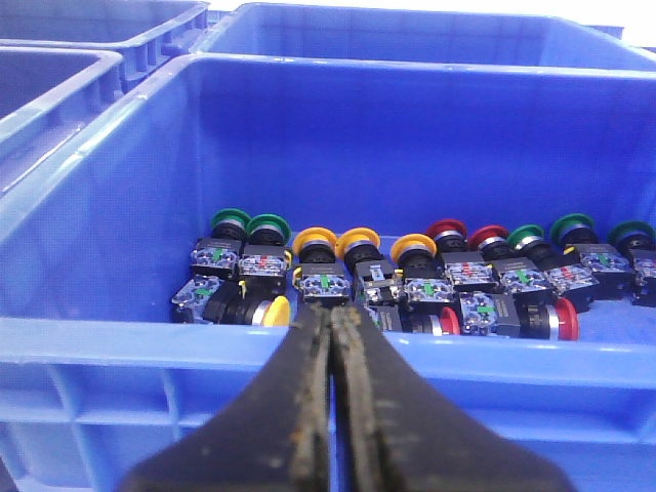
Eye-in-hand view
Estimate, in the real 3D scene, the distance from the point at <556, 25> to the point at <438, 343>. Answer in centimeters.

~66.3 cm

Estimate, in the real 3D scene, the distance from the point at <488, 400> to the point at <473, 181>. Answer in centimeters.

~32.1 cm

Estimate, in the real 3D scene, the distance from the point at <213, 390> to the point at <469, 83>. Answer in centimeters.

~34.0 cm

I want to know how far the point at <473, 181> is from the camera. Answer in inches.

~17.7 in

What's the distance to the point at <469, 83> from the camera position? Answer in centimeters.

~40.7 cm

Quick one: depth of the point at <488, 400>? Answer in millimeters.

~152 mm

